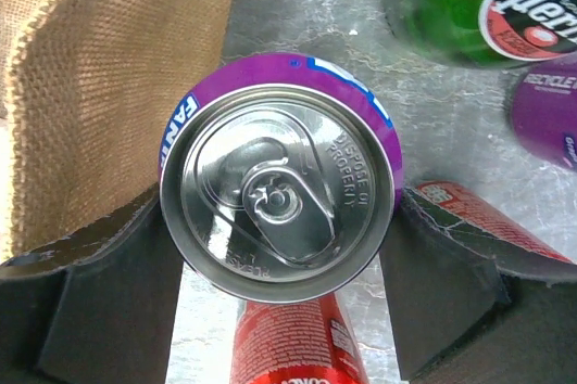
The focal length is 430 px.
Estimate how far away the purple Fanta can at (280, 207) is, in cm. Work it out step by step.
Physical size ~ 6.3 cm
Edges: (280, 53), (280, 302)
Size in pixels = 302 - 53 = 249 px
Distance = focal length * physical size / size in pixels = 430 * 6.3 / 249 = 10.9 cm
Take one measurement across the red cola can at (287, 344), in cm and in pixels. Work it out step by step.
Physical size ~ 5.9 cm
Edges: (234, 344), (356, 344)
Size in pixels = 356 - 234 = 122 px
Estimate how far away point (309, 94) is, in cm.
10.1
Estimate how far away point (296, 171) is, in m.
0.10
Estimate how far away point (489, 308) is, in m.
0.07
